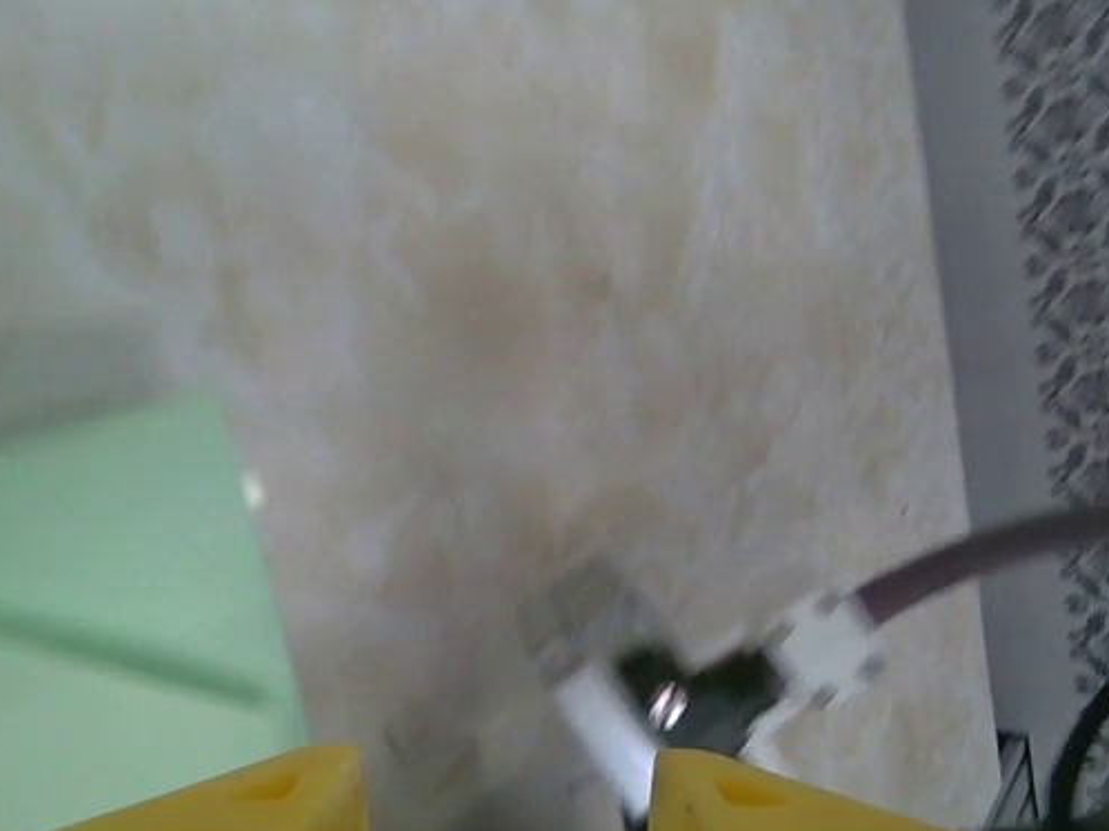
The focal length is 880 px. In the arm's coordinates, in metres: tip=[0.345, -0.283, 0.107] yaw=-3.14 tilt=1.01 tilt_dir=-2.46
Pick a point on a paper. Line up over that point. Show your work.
Paper: at (32, 598)
Going straight down, the gripper lands at: (95, 698)
Gap right in the picture: about -0.012 m
Gap up in the picture: about 0.018 m
Picture right, in the arm's axes = (cos(yaw), sin(yaw)) = (cos(-3.14), sin(-3.14)) = (-1.000, -0.002)
Picture up, in the arm's axes = (-sin(yaw), cos(yaw)) = (0.002, -1.000)
Move = gap right * picture right + gap up * picture up = -0.012 * (-1.000, -0.002) + 0.018 * (0.002, -1.000) = (0.012, -0.018) m
Goal = tip + move = (0.345, -0.283) + (0.012, -0.018) = (0.357, -0.301) m
Length of the move = sqrt(0.012^2 + (-0.018)^2) = 0.022 m
Lined up to begin with (within 0.02 m)? 0.022 >= 0.02, so no
